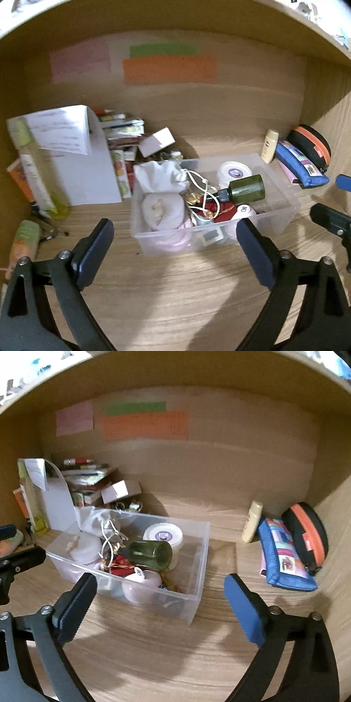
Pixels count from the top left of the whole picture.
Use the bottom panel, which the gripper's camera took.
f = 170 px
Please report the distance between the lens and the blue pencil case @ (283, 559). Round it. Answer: Roughly 10 in
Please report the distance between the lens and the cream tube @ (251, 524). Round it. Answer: Roughly 14 in
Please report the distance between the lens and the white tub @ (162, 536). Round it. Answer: Roughly 11 in
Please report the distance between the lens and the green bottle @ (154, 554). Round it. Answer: Roughly 8 in
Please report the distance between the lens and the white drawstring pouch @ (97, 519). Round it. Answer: Roughly 11 in
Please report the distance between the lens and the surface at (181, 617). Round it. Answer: Roughly 8 in
